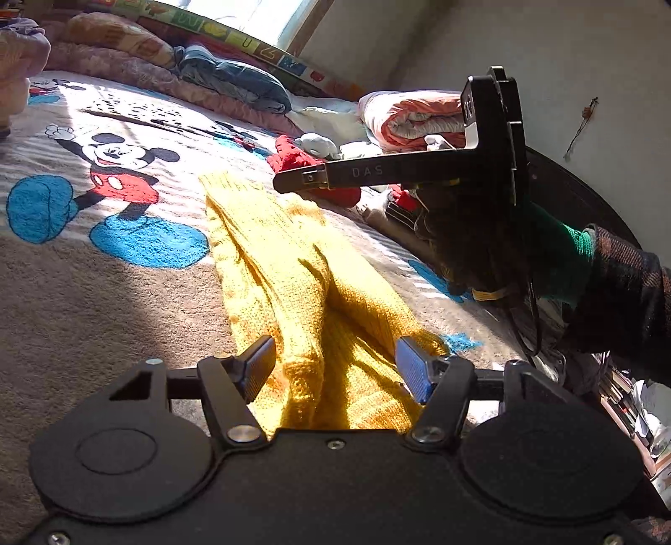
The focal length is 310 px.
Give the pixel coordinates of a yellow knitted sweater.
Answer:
(302,285)

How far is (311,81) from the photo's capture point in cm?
165.1

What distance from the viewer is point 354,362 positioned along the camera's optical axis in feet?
0.75

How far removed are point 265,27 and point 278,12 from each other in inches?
4.93

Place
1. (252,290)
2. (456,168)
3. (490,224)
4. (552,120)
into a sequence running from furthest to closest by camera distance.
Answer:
(552,120)
(252,290)
(490,224)
(456,168)

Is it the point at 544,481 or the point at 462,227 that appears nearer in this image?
the point at 544,481

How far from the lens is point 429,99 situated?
101.4cm

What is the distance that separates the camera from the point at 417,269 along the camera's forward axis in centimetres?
56.9

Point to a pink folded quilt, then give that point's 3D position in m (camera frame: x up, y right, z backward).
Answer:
(411, 117), at (0.575, 0.280, -1.058)

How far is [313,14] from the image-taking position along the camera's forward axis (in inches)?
54.67

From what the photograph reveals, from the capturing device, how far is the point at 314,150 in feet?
3.77

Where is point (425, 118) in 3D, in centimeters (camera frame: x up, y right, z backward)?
(57.0, 32.9, -104.7)

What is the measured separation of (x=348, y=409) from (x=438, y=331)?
0.773 feet

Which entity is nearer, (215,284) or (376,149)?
(215,284)

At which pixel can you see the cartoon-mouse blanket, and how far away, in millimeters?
(75, 293), 147 millimeters

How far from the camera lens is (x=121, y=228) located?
22.2cm

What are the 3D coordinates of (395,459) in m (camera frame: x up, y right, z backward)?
(-0.038, 0.012, -0.054)

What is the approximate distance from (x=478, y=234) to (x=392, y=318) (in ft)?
0.34

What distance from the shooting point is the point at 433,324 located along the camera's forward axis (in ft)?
1.30

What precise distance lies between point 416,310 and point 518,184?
0.27 metres
